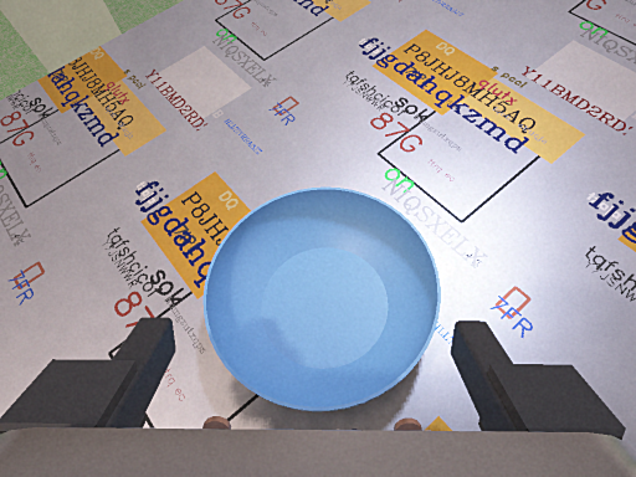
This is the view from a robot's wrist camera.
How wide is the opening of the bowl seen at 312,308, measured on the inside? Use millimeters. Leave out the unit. 85
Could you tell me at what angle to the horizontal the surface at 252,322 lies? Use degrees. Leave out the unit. 28
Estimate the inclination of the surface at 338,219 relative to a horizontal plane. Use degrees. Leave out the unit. 43
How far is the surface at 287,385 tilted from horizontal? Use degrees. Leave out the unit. 39
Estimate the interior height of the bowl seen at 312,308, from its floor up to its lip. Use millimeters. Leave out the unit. 21
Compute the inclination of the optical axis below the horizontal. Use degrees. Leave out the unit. 61
